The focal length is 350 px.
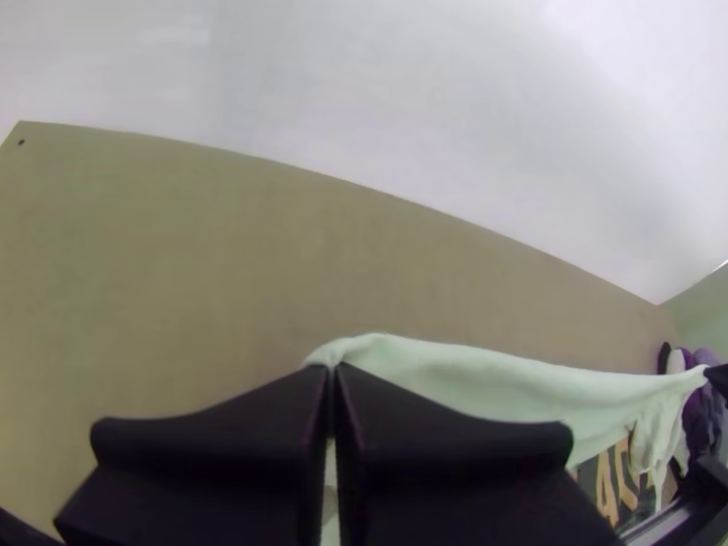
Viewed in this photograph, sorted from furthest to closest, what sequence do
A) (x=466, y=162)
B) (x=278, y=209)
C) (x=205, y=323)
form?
(x=466, y=162)
(x=278, y=209)
(x=205, y=323)

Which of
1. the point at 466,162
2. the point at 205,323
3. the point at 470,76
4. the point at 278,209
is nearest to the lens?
the point at 205,323

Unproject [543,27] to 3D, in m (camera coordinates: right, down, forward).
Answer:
(0.188, -0.244, 0.252)

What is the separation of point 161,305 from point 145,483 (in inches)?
6.79

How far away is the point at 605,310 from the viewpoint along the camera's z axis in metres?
0.418

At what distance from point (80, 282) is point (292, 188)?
0.560 ft

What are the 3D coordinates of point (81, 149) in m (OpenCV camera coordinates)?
(-0.219, -0.101, 0.195)

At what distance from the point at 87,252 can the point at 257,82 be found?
0.793 feet

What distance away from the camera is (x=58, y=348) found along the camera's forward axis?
138 mm

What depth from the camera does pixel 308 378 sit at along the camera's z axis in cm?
8.3

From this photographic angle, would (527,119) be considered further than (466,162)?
No

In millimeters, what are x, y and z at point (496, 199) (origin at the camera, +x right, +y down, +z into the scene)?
(193, -105, 472)

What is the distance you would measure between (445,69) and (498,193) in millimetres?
210

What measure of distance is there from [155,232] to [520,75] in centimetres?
37.6

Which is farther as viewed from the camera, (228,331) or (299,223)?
(299,223)

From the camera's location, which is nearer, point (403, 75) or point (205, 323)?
point (205, 323)

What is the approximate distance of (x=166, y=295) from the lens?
0.185 meters

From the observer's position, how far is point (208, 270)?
20.4 centimetres

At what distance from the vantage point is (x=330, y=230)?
0.260 meters

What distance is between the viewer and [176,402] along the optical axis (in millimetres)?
161

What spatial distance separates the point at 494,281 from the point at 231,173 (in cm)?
25.3

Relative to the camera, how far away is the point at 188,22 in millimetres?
238

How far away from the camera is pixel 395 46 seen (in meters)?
0.285
